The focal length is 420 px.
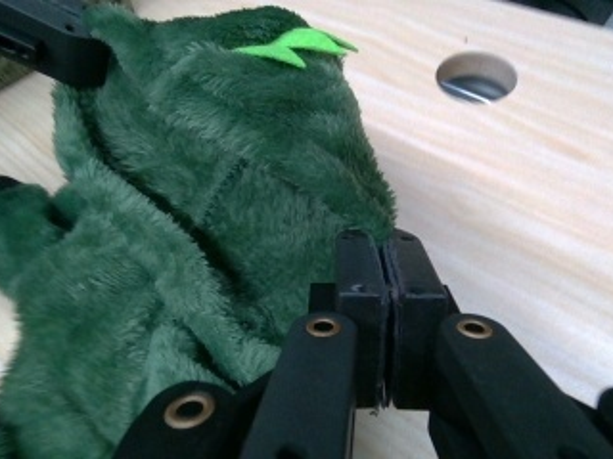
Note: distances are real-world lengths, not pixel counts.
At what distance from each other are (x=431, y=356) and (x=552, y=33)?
0.289 m

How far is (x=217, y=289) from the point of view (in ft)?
0.431

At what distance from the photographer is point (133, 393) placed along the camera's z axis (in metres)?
0.159

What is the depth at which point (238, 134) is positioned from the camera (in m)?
0.122

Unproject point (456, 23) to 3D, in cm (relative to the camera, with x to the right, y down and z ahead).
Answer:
(10.8, -14.7, 29.0)

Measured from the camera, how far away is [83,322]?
17.5cm

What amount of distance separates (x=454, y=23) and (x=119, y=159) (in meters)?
0.250

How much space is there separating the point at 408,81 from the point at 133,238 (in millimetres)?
194

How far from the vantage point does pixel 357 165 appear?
0.112 meters

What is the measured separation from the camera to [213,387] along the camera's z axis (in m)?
0.061

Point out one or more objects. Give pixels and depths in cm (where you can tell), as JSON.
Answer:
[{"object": "bright green tag", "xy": [297, 43], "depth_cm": 12.0}, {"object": "plush cloth", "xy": [217, 192]}]

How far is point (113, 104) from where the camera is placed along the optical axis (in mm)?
152

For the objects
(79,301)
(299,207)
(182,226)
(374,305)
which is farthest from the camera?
(79,301)

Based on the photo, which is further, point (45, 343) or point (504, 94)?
point (504, 94)

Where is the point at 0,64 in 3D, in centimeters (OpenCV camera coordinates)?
(-22.1, -12.0, 31.5)

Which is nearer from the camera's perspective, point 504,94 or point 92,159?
point 92,159

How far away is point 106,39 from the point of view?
0.125 metres

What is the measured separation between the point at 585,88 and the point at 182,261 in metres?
0.250
